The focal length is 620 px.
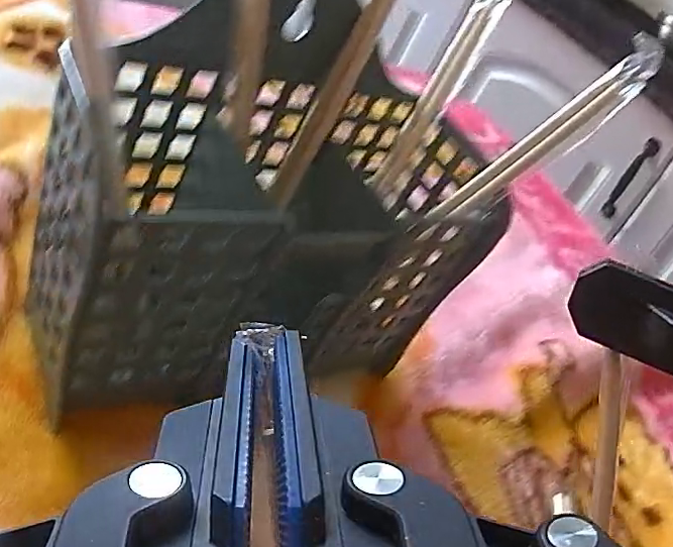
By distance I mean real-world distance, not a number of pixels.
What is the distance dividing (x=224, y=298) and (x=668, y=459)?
1.143 feet

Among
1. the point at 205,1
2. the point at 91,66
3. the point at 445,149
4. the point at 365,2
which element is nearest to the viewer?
the point at 91,66

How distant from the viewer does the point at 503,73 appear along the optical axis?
87.3cm

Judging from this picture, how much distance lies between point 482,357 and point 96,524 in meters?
0.32

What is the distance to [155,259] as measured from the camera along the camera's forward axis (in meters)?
0.18

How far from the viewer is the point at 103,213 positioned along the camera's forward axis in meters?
0.15

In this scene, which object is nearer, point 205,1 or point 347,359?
point 205,1

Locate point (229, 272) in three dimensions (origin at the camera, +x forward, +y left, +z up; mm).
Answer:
(198, 34, 0)

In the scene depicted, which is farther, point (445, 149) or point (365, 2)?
point (445, 149)

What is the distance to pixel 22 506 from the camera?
0.610 ft

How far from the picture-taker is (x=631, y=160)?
76.1 cm

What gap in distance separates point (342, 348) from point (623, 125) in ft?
2.14

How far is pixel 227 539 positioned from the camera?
0.07 metres

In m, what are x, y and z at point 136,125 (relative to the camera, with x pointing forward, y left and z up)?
(0.219, 0.074, 0.055)

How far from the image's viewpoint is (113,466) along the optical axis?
0.704ft

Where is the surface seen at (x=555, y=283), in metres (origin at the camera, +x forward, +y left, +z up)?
(0.480, -0.177, -0.010)

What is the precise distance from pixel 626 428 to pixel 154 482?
0.39 meters

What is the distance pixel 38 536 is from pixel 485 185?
0.23m

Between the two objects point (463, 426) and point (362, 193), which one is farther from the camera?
point (463, 426)

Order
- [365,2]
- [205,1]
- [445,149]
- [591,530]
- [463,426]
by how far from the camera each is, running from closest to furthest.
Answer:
[591,530] → [205,1] → [365,2] → [445,149] → [463,426]

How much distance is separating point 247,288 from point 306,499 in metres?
0.14

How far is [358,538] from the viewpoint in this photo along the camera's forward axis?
0.08 meters

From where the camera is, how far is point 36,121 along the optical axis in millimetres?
333
